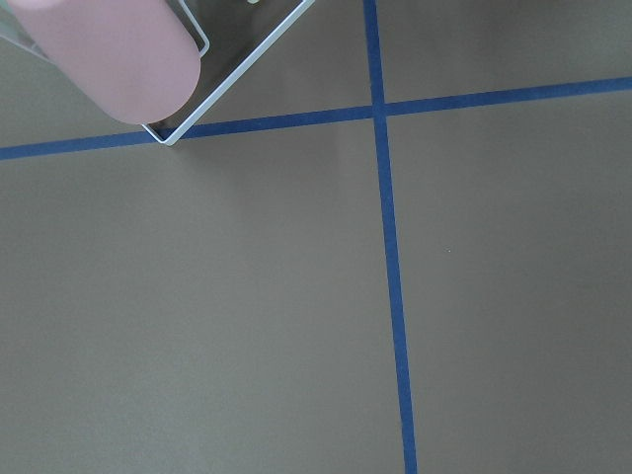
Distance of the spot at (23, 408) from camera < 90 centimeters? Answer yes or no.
yes
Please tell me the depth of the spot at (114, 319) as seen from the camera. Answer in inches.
15.3 inches or so.
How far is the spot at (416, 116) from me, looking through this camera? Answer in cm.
The depth is 36.1 centimeters.
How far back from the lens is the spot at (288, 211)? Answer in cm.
Estimated at 37.2 centimeters.
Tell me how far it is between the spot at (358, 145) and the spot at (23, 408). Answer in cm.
I get 36.6 centimeters.
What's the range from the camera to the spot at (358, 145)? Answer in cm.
Maybe 36.5 centimeters.
